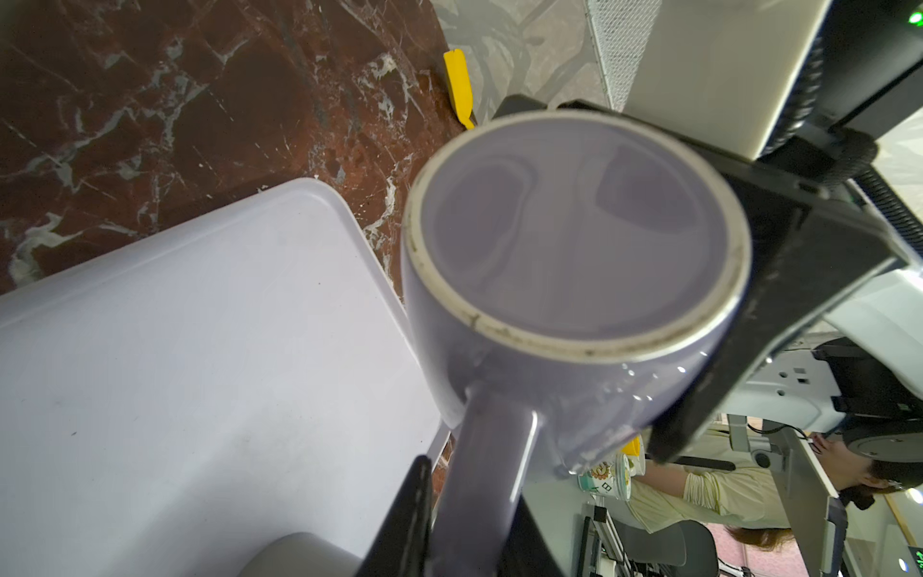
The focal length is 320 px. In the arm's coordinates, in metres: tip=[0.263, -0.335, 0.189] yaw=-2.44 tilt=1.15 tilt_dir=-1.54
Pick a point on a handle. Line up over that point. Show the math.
Handle: at (505, 451)
Where the gripper would land: (215, 443)
Error right in the picture ≈ -0.014 m, after correcting for the viewing angle (in raw pixels, the point is right of the landing spot)
Error up in the picture ≈ 0.009 m, after correcting for the viewing angle (in raw pixels, the point is below the landing spot)
Picture right, in the arm's axes = (cos(yaw), sin(yaw)) = (cos(-2.44), sin(-2.44)) = (-0.764, -0.645)
Picture up, in the arm's axes = (-sin(yaw), cos(yaw)) = (0.645, -0.764)
Move = error right · picture right + error up · picture up = -0.014 · (-0.764, -0.645) + 0.009 · (0.645, -0.764) = (0.017, 0.002) m
Goal = tip + move = (0.263, -0.335) + (0.017, 0.002) = (0.280, -0.333) m
Distance to move = √(0.017² + 0.002²) = 0.017 m
Lined up before the move (within 0.02 m)? 0.017 < 0.02, so yes
